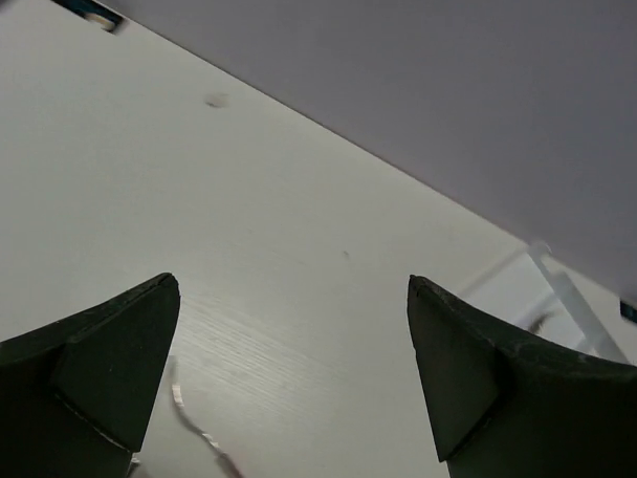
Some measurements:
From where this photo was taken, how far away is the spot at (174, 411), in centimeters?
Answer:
Approx. 39.2 cm.
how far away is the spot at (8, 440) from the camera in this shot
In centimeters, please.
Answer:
Approx. 6.5 cm.
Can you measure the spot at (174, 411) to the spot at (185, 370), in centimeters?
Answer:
Approx. 3.9 cm.
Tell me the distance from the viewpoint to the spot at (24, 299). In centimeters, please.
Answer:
Approx. 37.9 cm.
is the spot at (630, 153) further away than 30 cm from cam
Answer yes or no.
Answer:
Yes.
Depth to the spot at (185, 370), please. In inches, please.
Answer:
Approx. 16.1 in.
